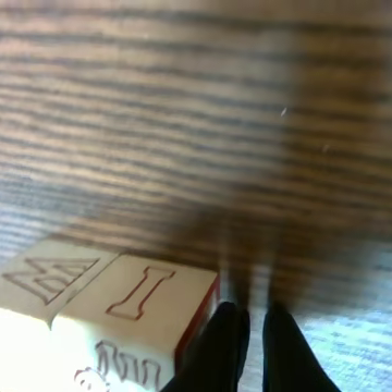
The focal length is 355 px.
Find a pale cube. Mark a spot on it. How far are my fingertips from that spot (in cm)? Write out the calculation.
Where the fingertips would meet: at (240, 322), depth ≈ 9.5 cm
Pale cube: at (79, 317), depth ≈ 8.0 cm
Forward = object depth - fingertip depth = 8.0 - 9.5 = -1.5 cm
Right of the fingertips ≈ -3.6 cm
Down from the fingertips ≈ -0.6 cm
Total distance = √(forward² + right² + down²) = √((-1.5)² + (-3.6)² + (-0.6)²) = 3.9 cm
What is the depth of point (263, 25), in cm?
7.2
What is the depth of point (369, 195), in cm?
7.9
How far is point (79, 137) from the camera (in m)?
0.094
